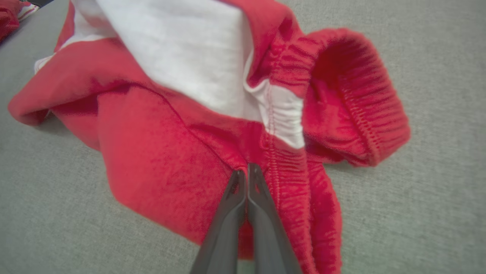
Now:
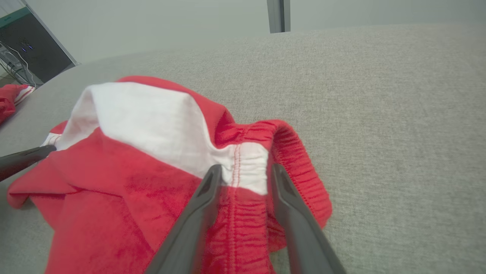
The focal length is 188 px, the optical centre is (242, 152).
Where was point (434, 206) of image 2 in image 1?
out of view
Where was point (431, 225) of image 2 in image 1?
out of view
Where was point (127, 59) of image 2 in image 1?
out of view
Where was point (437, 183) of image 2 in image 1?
out of view
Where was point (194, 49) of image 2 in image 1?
out of view
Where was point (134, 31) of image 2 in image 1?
out of view
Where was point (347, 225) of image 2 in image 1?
[408, 142]
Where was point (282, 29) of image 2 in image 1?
out of view
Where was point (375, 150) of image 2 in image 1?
[441, 77]
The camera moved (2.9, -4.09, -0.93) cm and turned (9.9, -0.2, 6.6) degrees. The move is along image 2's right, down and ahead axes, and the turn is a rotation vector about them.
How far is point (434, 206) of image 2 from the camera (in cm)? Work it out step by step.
Match in image 1: out of view, so can't triangulate
Depth ≈ 10.4 cm
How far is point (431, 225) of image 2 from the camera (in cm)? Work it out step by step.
Match in image 1: out of view, so can't triangulate
Depth ≈ 10.0 cm
